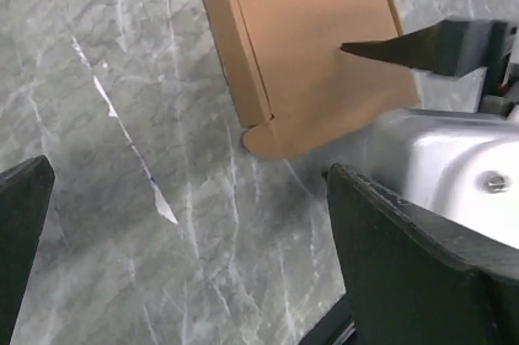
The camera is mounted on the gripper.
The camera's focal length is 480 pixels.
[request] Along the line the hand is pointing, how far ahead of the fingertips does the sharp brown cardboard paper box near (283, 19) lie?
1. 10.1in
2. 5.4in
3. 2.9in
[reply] 2
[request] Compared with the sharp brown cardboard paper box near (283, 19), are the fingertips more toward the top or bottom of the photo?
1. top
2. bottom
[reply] 2
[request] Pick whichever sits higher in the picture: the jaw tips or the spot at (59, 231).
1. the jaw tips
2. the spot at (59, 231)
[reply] 1
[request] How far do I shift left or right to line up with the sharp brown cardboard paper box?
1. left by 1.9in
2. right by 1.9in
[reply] 2
